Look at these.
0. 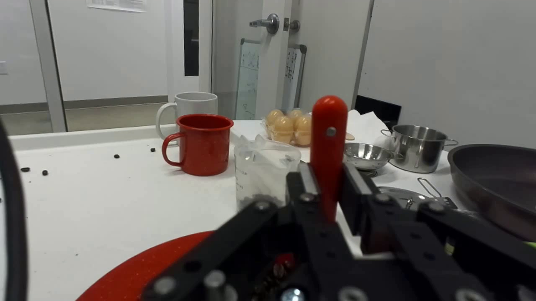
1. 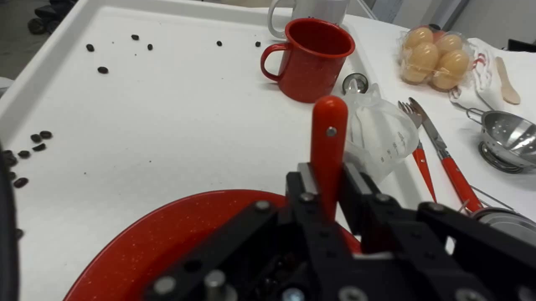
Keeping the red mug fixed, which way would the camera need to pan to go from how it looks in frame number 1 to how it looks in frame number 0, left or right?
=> right
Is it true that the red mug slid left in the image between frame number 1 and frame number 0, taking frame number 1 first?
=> yes
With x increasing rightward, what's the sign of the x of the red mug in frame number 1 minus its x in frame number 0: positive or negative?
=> positive
